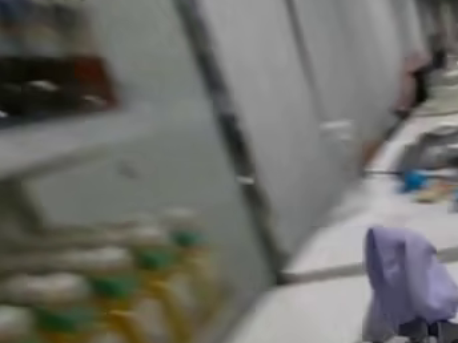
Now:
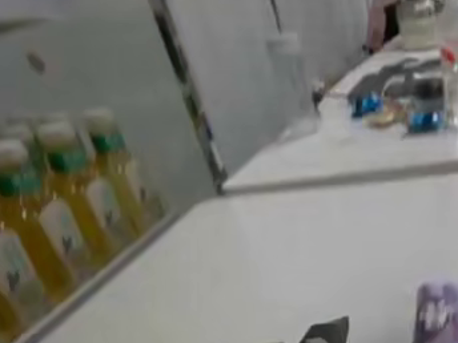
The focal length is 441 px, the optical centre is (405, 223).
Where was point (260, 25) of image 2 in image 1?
[299, 103]
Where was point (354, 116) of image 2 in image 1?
[401, 191]
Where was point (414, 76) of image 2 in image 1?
[454, 147]
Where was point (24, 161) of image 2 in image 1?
[123, 264]
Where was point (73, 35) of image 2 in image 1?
[157, 144]
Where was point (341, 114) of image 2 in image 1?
[386, 189]
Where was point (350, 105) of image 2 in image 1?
[395, 180]
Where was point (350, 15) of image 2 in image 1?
[380, 83]
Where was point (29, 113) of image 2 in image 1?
[120, 216]
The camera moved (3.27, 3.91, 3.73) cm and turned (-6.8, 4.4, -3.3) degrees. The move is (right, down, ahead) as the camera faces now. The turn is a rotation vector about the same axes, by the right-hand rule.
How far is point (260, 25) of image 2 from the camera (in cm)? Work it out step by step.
In image 1: (299, 103)
Lens distortion: small
Corrected for the turn = (299, 103) rotated by (6.8, -4.4, 3.3) degrees = (266, 34)
Shift in y = 34 - 25 = 9 px, too small to triangulate
Depth ~ 250.7 cm
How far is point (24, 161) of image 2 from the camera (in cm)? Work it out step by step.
In image 1: (123, 264)
Lens distortion: too large to triangulate
Depth ~ 51.5 cm
